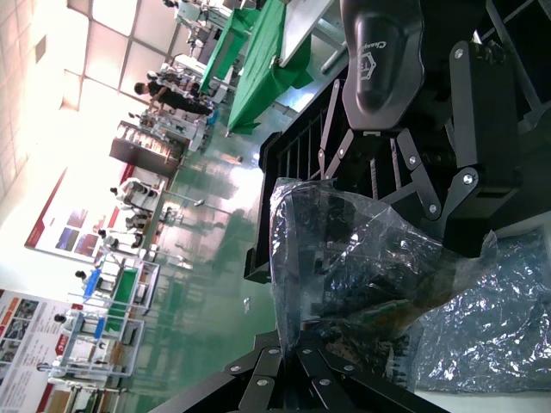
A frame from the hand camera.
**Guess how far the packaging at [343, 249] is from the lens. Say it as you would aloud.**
Sixteen centimetres

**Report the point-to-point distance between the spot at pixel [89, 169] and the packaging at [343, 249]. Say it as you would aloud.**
Eight hundred sixteen centimetres

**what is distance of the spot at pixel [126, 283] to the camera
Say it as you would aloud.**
Five hundred seventy-six centimetres

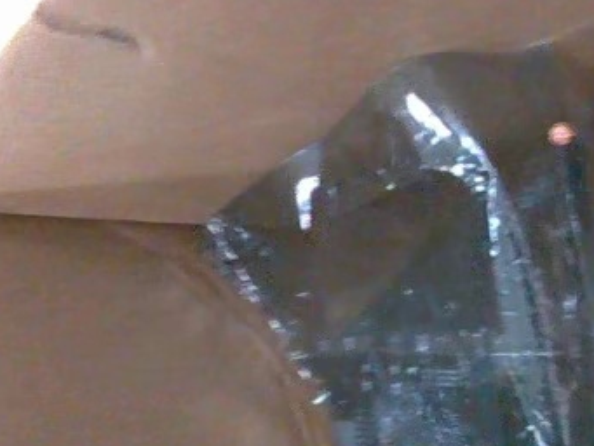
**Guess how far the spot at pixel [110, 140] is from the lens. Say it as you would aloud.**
Seventeen centimetres

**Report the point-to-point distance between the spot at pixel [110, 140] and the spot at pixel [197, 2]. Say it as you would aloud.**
Six centimetres

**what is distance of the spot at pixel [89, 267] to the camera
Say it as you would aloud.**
Twenty-two centimetres

